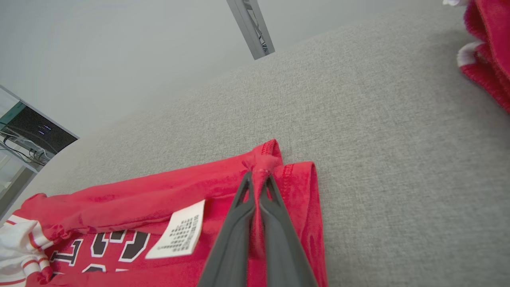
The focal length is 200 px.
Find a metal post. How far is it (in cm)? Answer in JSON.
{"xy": [252, 28], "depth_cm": 53.3}
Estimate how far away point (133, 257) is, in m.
0.154
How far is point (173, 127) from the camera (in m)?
0.291
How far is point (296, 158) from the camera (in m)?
0.151
